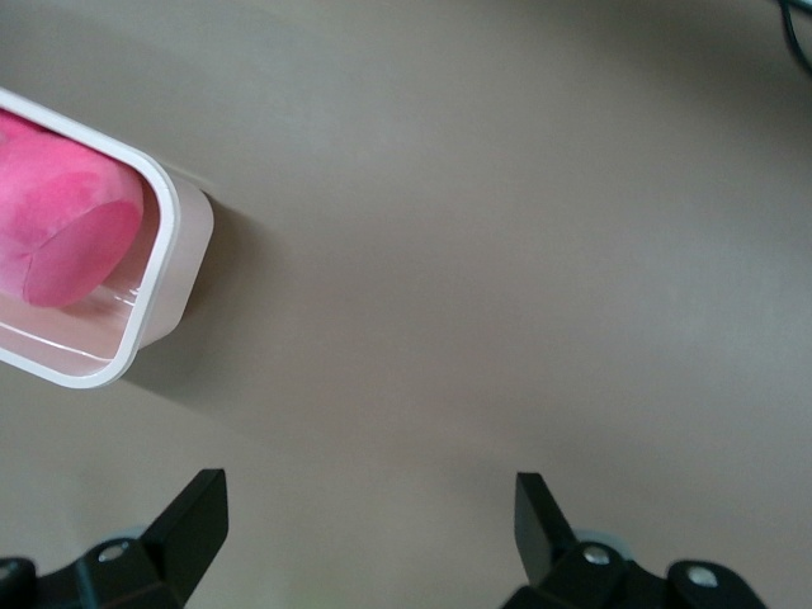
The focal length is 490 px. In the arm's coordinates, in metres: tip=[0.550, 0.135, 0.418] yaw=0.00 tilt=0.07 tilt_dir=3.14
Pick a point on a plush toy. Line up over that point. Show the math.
Plush toy: pixel (71, 203)
Going straight down, the gripper lands at: (422, 316)
Error right in the picture ≈ -0.319 m
Error up in the picture ≈ 0.125 m
Picture right, in the arm's axes = (cos(yaw), sin(yaw)) = (cos(0.00), sin(0.00)) = (1.000, 0.000)
Picture up, in the arm's axes = (-sin(yaw), cos(yaw)) = (0.000, 1.000)
Move = error right × picture right + error up × picture up = -0.319 × (1.000, 0.000) + 0.125 × (0.000, 1.000) = (-0.319, 0.125) m
Goal = tip + move = (0.550, 0.135) + (-0.319, 0.125) = (0.231, 0.260) m
Length of the move = √((-0.319)² + 0.125²) = 0.343 m
Already lined up (within 0.02 m)? 0.343 ≥ 0.02, so no
